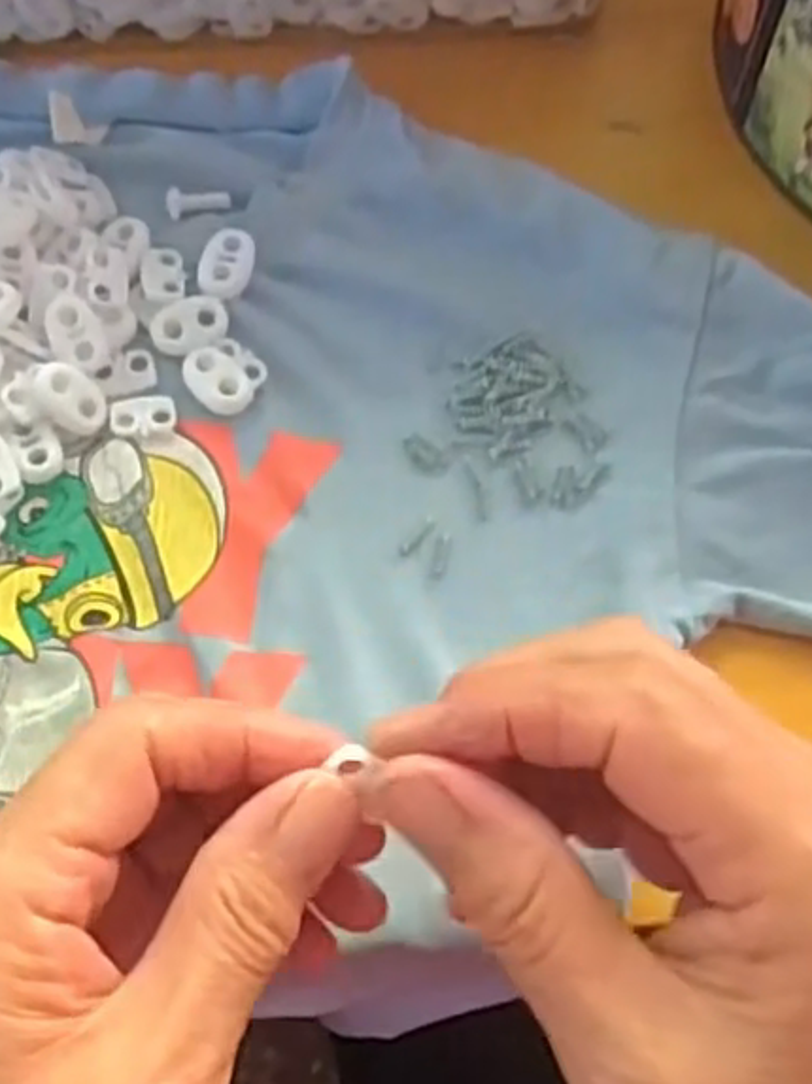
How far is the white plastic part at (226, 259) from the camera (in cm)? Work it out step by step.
Edge pixels: (225, 227), (225, 300)
Physical size ~ 2.1 cm
Size in the image = 300 - 227 = 73 px
Focal length ~ 1160 px
Depth = focal length * physical size / size in the image = 1160 * 2.1 / 73 = 33.4 cm
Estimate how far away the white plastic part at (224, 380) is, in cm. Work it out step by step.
Edge pixels: (191, 351), (242, 411)
Physical size ~ 2.2 cm
Size in the image = sqrt((242 - 191)**2 + (411 - 351)**2) = 79 px
Depth = focal length * physical size / size in the image = 1160 * 2.2 / 79 = 32.3 cm
